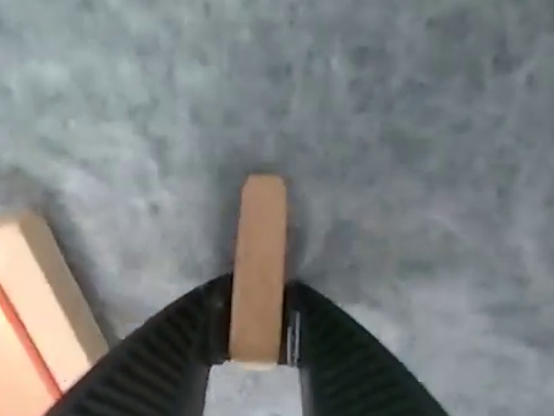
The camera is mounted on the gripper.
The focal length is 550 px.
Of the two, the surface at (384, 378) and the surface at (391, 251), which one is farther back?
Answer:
The surface at (391, 251).
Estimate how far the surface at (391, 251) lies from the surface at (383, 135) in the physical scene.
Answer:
0.025 metres.
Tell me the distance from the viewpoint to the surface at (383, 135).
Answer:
0.104 metres.
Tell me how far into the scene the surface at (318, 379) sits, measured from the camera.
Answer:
0.095 metres.
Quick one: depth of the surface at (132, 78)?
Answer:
0.101 metres.
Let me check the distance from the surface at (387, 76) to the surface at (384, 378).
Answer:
0.052 metres.
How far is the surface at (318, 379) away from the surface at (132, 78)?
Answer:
0.063 metres.
